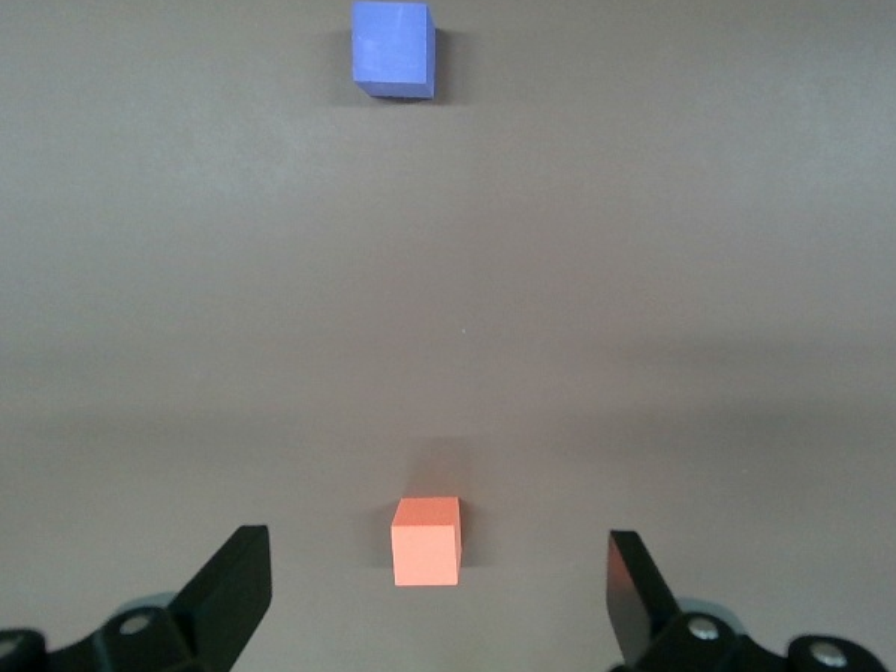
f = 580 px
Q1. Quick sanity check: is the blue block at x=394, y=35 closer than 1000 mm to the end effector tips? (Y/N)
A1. Y.

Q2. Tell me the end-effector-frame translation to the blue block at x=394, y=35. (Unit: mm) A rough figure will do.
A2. 56 mm left, 259 mm up and 327 mm forward.

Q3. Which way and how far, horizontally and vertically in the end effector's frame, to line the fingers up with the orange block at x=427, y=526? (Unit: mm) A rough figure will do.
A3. 39 mm left and 172 mm down.

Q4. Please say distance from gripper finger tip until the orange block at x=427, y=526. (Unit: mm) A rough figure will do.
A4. 411 mm.

